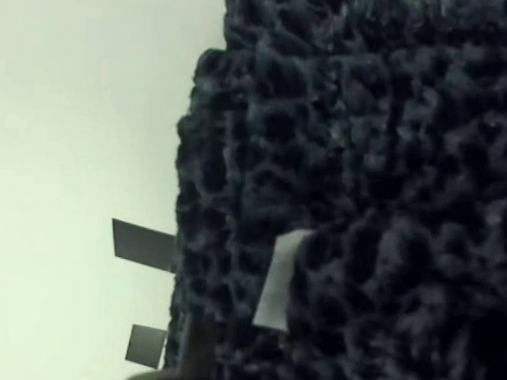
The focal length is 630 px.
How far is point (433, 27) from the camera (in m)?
0.15
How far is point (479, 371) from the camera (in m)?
0.16
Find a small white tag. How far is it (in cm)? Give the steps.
Location: (280, 282)
Opposite edges: (269, 329), (295, 230)
Size in pixels = sqrt((295 - 269)**2 + (329 - 230)**2) = 102 px
Actual size ~ 2.7 cm
Depth = focal length * actual size / size in pixels = 630 * 2.7 / 102 = 16.7 cm
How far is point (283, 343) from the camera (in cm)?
16.9
